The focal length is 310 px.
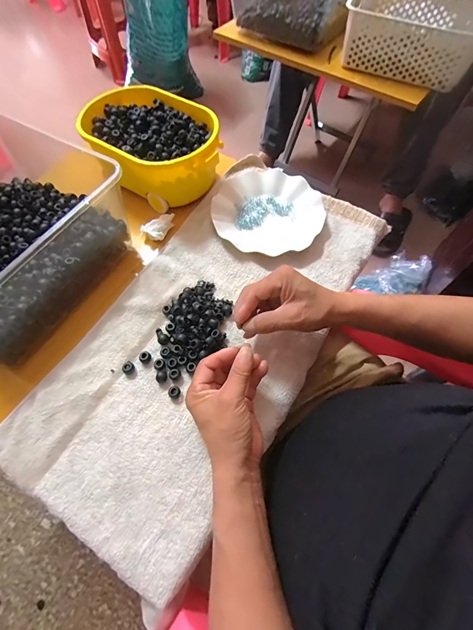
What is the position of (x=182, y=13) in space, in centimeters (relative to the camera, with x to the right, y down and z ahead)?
(-22.0, -122.0, 125.6)

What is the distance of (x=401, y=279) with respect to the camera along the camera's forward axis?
100.8 cm

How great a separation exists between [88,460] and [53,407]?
0.278ft

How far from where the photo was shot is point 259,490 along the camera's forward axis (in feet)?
1.044

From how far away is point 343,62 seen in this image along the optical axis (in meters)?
0.750

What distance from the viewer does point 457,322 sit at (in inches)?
14.08

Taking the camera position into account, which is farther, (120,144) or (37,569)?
(37,569)

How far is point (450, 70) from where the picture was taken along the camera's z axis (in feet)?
2.239

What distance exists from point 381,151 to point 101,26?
1.505 meters

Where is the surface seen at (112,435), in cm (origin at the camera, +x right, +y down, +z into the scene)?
(-15.1, 14.7, 37.7)

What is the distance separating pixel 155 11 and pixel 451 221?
4.643 feet

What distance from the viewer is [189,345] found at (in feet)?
1.356

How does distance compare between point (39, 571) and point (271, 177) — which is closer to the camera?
point (271, 177)

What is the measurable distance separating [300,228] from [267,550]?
1.391ft

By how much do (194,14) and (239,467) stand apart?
104.19 inches

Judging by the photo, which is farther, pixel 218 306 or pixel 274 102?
pixel 274 102

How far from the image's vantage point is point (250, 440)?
0.314 m

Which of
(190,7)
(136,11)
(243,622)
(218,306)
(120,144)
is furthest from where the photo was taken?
(190,7)

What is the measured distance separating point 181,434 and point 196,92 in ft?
5.183

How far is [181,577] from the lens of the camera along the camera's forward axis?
0.315m

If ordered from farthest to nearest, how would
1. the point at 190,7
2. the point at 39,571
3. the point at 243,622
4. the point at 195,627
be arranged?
the point at 190,7 > the point at 39,571 > the point at 195,627 > the point at 243,622

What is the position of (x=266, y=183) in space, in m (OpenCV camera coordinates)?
(0.053, -0.236, 0.555)

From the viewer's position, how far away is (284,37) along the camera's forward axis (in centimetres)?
79.2
